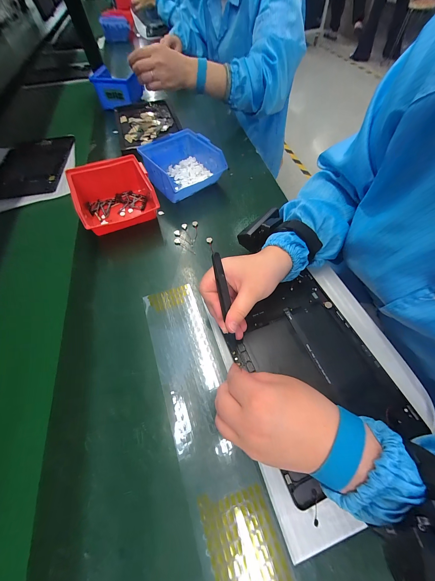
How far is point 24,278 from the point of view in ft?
1.345

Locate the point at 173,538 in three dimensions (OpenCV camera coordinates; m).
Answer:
(-0.039, 0.216, 0.194)

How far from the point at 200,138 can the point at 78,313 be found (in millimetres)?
392

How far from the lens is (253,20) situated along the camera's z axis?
0.484m

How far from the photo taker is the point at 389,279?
233 millimetres

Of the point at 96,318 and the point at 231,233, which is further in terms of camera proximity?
the point at 231,233

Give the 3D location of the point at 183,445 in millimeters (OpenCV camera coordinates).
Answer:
(-35, 160, 229)

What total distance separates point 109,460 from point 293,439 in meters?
0.183

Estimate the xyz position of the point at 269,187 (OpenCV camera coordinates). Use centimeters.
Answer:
(10.5, -20.8, 45.0)

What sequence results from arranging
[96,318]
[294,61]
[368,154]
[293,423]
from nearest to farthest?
1. [293,423]
2. [368,154]
3. [96,318]
4. [294,61]

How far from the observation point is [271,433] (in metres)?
0.174

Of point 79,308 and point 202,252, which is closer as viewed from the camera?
point 79,308

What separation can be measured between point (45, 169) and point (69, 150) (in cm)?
7.4

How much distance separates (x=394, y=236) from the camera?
221 mm

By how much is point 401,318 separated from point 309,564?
0.756 ft

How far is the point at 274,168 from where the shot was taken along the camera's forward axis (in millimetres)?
883

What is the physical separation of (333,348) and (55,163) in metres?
0.711

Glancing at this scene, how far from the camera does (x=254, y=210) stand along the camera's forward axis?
16.40 inches

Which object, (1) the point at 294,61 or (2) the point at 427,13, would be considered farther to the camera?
(2) the point at 427,13

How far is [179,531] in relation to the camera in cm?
19.6

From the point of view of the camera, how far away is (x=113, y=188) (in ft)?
1.421

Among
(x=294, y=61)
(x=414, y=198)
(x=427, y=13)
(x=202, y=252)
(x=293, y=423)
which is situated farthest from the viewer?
(x=427, y=13)

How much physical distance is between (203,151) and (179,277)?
0.285 metres
